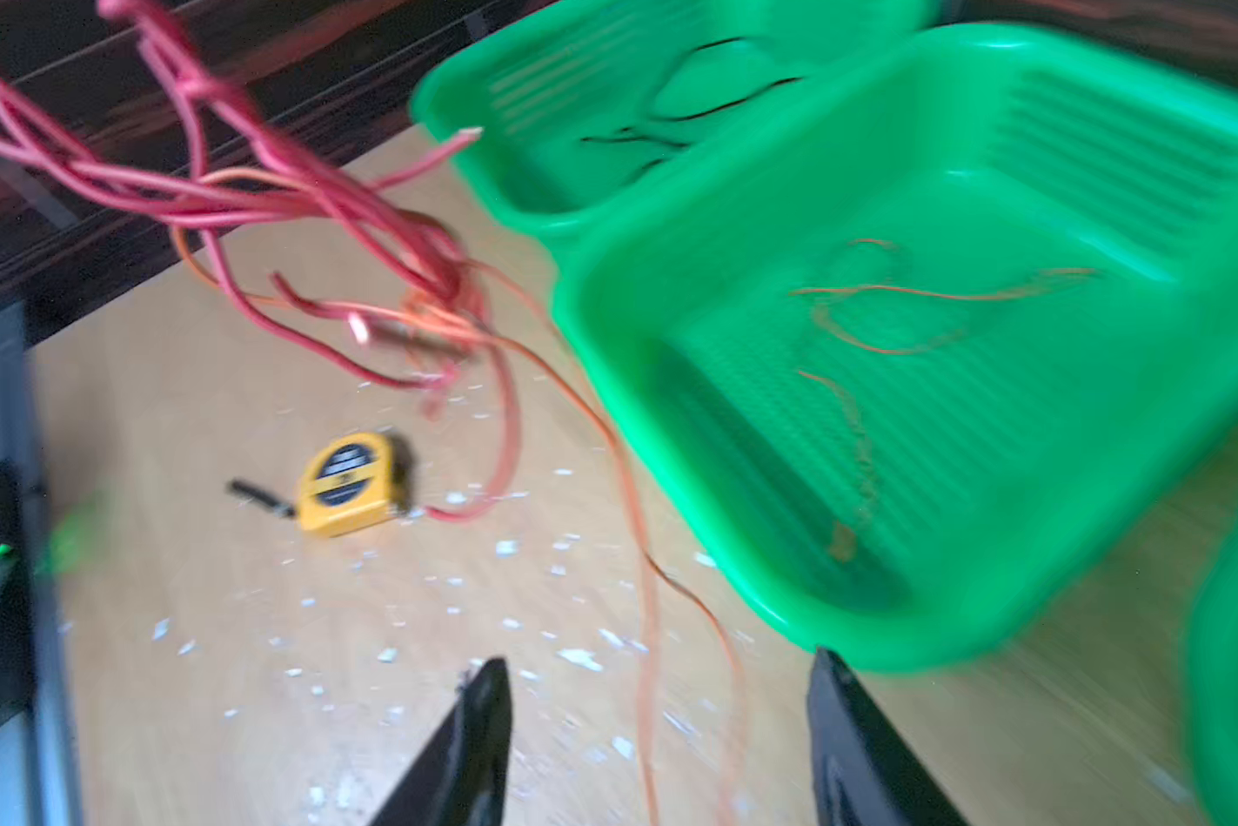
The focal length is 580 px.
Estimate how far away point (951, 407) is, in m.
0.34
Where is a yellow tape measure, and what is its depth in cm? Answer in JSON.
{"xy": [353, 474], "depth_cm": 36.7}
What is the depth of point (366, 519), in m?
0.36
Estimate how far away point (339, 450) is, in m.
0.38
